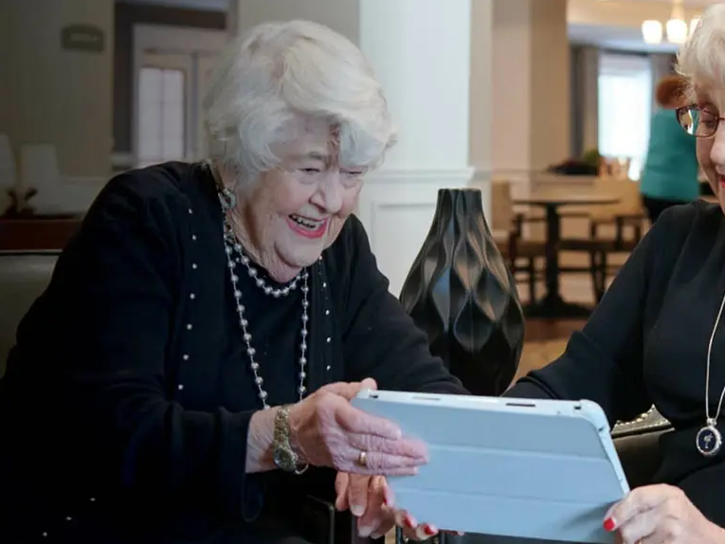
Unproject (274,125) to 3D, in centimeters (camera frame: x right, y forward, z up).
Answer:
(-11, 150, 18)

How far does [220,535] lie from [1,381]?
350 mm

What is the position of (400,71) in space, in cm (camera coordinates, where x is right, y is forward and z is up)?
(14, 445, 75)

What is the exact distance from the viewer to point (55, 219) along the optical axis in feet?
14.7

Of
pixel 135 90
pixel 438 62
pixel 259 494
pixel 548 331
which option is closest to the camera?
pixel 259 494

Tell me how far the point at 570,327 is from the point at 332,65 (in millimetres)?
5990

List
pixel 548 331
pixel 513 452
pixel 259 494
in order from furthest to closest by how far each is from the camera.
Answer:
pixel 548 331 → pixel 259 494 → pixel 513 452

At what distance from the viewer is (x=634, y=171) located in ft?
52.2

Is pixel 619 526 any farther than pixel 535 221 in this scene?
No

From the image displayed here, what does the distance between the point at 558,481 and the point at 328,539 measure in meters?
0.45

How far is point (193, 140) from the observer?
12.3 m

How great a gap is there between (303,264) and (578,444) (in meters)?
0.53

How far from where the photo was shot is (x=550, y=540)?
5.28 ft

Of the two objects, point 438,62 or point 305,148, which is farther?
point 438,62

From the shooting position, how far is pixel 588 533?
130 cm

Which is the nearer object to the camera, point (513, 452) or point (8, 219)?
point (513, 452)

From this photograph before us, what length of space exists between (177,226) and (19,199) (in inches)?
164

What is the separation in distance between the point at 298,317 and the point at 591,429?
23.5 inches

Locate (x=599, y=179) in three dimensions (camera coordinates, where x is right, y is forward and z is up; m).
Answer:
(2.04, 10.19, 0.80)

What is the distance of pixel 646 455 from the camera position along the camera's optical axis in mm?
1765

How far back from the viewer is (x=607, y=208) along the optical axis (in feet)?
33.6

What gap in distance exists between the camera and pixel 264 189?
1.54 meters

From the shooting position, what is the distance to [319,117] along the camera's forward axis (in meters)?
1.50
